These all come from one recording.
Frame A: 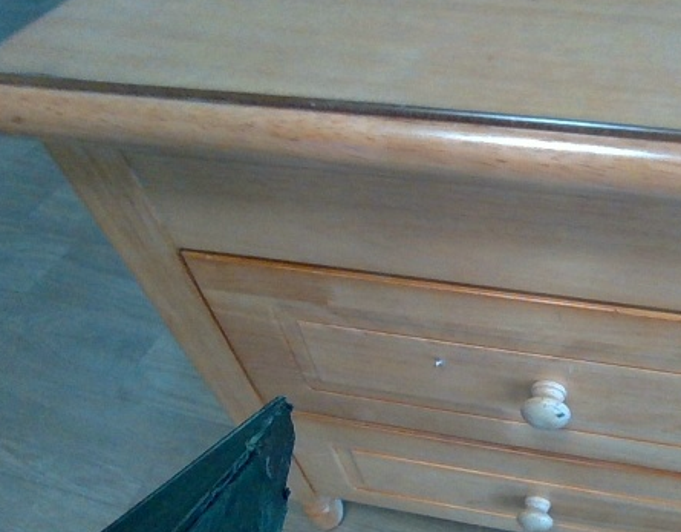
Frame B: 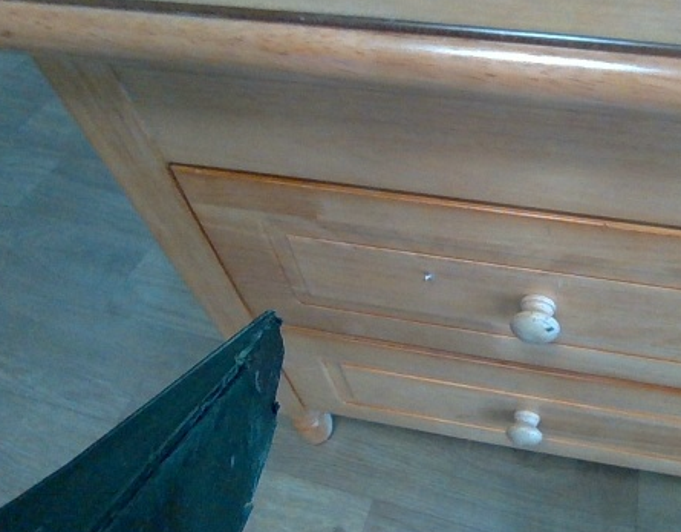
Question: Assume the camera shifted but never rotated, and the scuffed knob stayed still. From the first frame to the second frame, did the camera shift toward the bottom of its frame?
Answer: Yes.

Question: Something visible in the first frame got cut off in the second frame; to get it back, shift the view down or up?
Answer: Up.

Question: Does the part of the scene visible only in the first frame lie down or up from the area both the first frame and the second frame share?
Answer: Up.

